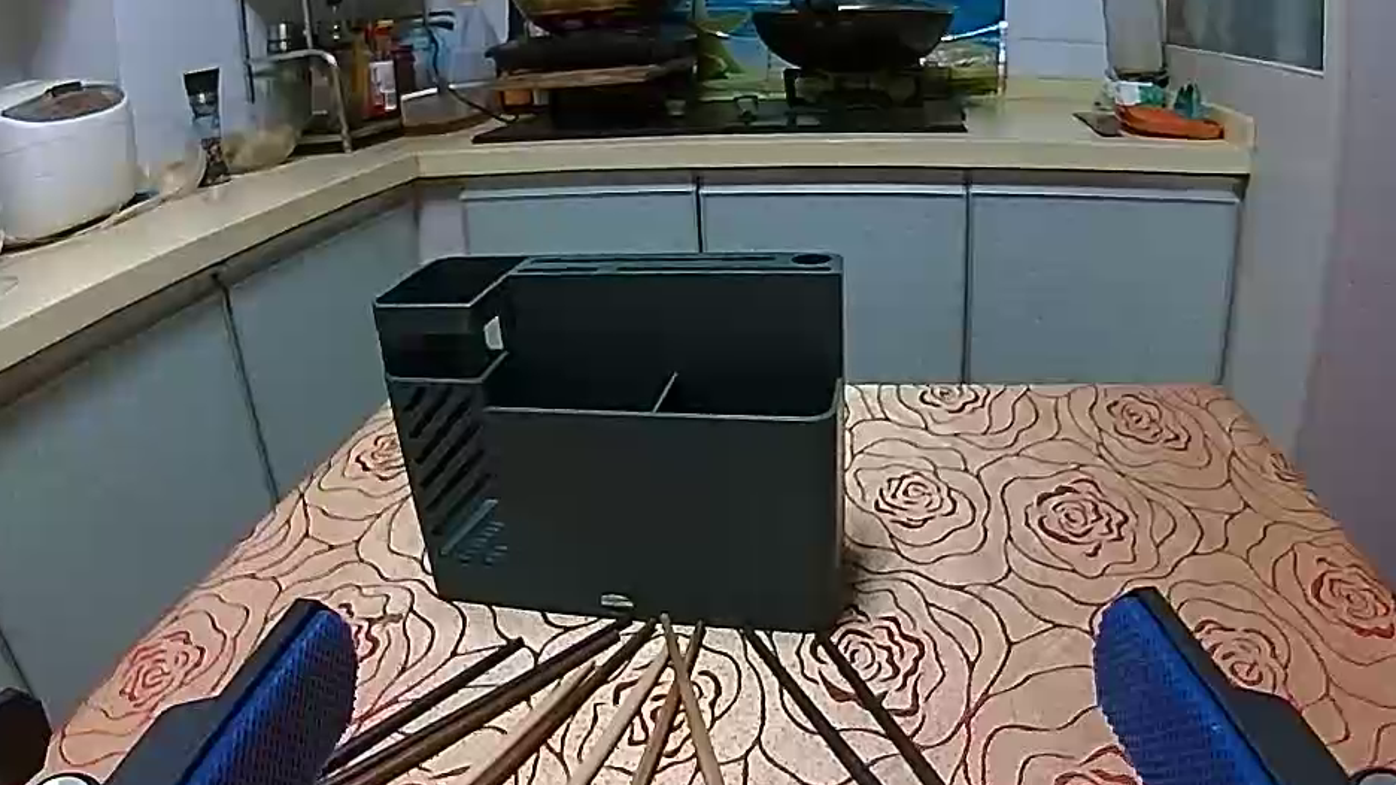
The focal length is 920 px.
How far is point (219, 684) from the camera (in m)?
0.381
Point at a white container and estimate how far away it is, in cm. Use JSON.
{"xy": [42, 157], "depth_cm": 91.1}
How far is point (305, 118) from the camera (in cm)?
142.6
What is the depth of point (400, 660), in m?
0.405
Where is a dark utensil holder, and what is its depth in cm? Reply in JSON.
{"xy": [622, 433], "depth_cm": 39.2}
